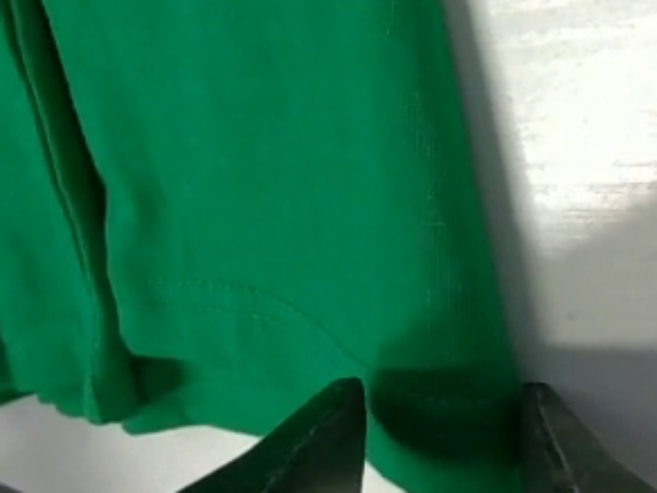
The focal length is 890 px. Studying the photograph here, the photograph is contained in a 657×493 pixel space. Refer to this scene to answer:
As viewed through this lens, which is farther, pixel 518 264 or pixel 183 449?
pixel 183 449

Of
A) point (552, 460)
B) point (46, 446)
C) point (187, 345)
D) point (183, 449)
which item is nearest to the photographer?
point (552, 460)

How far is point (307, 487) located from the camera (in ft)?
0.32

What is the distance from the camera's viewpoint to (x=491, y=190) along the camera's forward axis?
12.9cm

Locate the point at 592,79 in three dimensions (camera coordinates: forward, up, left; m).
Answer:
(0.111, 0.021, -0.034)

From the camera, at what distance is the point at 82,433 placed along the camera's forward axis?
0.30 meters

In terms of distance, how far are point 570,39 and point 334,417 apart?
60mm

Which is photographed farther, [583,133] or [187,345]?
[187,345]

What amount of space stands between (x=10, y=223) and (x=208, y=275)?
0.09 meters

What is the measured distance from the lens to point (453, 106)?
12.5 cm

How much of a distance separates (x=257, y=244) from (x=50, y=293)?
0.10 meters

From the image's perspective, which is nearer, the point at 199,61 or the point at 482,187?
the point at 482,187

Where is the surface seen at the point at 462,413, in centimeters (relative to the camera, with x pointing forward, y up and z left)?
(14.4, -2.7, -2.2)

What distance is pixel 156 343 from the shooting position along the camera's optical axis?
207mm

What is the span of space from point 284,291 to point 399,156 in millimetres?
46

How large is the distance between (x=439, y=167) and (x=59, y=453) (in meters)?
0.24

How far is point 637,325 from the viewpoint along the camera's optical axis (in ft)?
0.40

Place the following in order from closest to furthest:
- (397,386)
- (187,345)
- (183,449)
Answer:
(397,386) < (187,345) < (183,449)

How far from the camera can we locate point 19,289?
0.26 meters

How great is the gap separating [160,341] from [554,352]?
10.1cm

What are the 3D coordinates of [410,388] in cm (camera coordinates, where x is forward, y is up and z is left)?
(14.9, -2.4, -1.4)

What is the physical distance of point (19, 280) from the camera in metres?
0.26

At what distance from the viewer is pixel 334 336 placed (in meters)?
0.16
